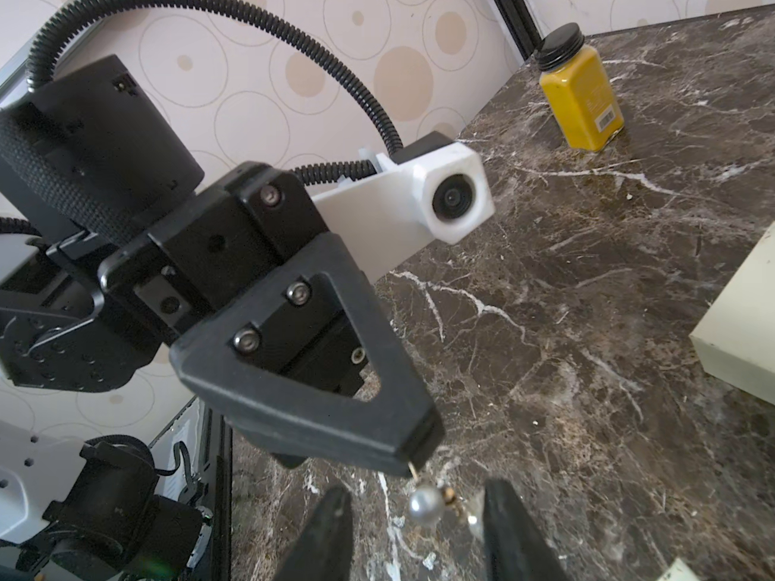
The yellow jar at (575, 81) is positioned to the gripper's right.
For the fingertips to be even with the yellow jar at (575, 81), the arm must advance three hundred twenty-nine millimetres.
